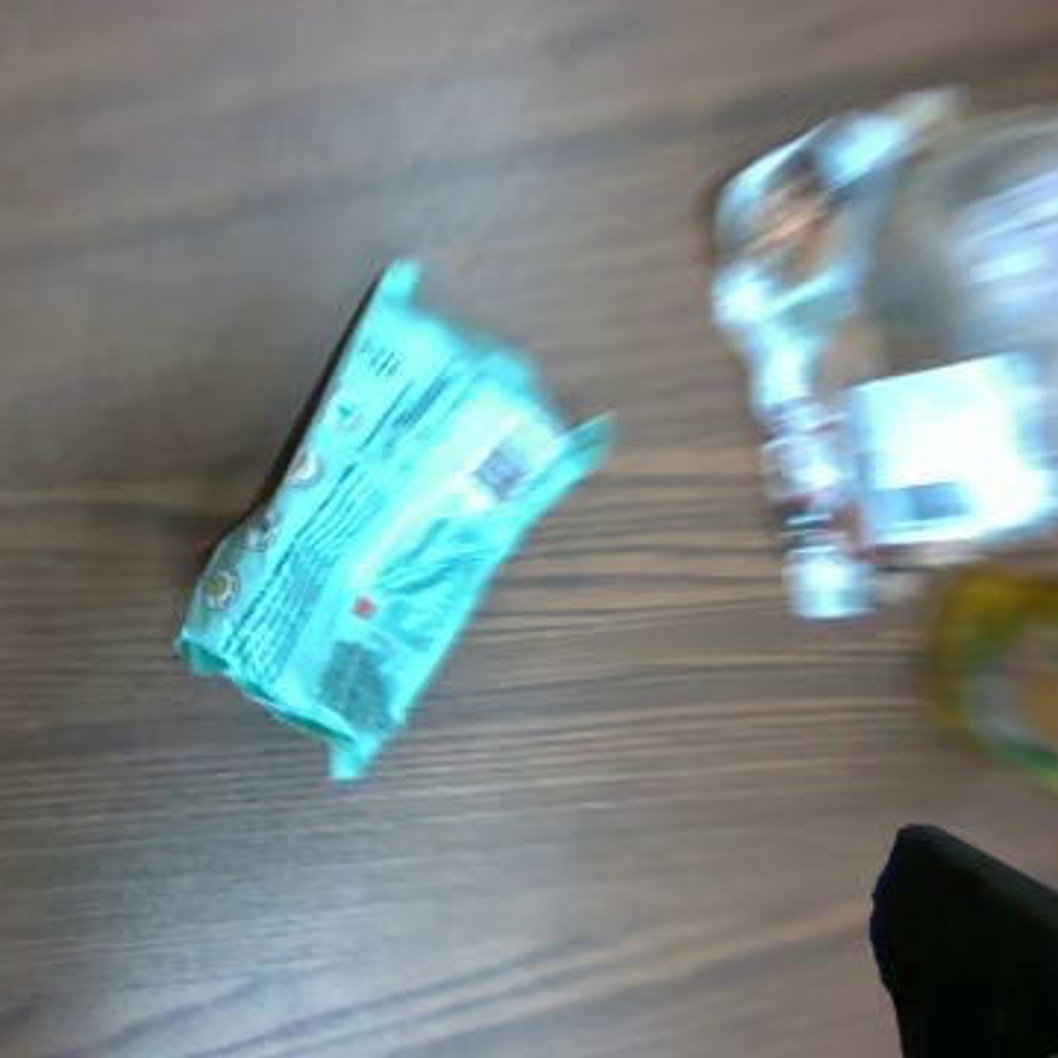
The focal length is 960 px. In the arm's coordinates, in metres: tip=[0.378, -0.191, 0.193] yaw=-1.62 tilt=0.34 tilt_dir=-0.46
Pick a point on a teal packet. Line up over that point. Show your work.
Teal packet: at (380, 545)
Going straight down, the gripper lands at: (319, 570)
Offset right in the picture ≈ 0.018 m
Offset up in the picture ≈ 0.005 m
Picture right, in the arm's axes = (cos(yaw), sin(yaw)) = (cos(-1.62), sin(-1.62)) = (-0.049, -0.999)
Picture up, in the arm's axes = (-sin(yaw), cos(yaw)) = (0.999, -0.049)
Move = offset right * picture right + offset up * picture up = 0.018 * (-0.049, -0.999) + 0.005 * (0.999, -0.049) = (0.004, -0.018) m
Target = tip + move = (0.378, -0.191) + (0.004, -0.018) = (0.382, -0.209) m
Length of the move = sqrt(0.004^2 + (-0.018)^2) = 0.018 m
Lined up already (within 0.02 m)? 0.018 < 0.02, so yes
